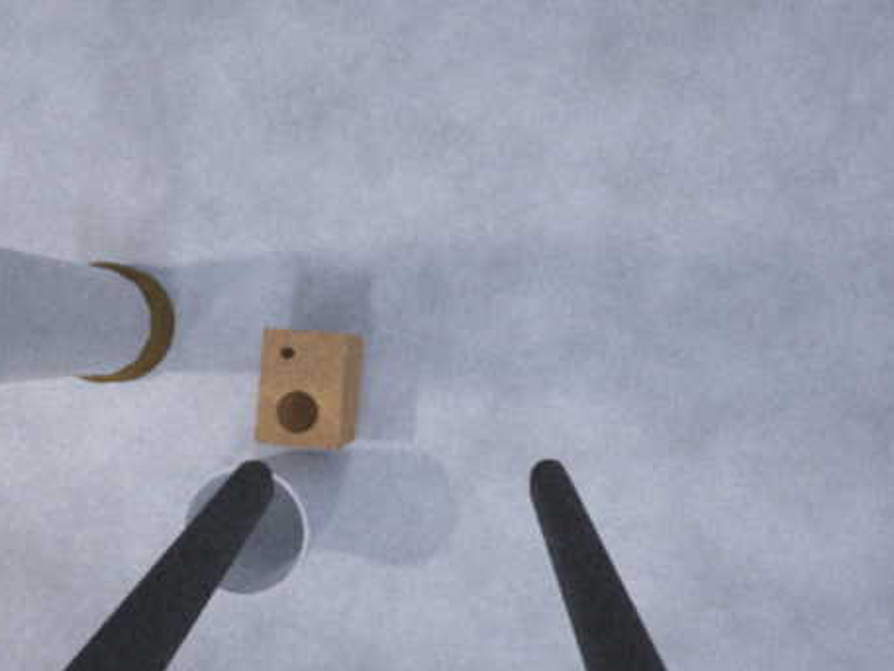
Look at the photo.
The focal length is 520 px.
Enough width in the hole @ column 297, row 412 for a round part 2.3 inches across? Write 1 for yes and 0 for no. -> 0
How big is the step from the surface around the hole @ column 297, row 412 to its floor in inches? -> 1.2
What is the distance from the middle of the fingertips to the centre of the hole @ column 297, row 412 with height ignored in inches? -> 4.0
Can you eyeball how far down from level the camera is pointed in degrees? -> 85
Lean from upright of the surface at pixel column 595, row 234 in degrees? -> 90
